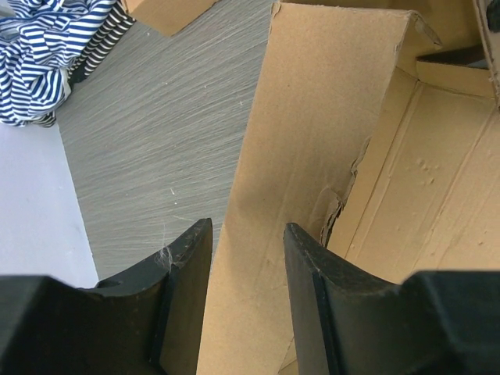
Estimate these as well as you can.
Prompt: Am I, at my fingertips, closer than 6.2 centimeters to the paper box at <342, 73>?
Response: no

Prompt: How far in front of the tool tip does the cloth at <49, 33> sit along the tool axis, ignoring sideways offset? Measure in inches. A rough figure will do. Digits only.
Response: 13

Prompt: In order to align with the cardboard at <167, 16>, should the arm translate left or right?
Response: left

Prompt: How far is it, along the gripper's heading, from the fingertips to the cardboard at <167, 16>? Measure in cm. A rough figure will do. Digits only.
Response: 29

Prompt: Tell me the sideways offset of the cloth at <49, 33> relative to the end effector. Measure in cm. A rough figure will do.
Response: left: 26

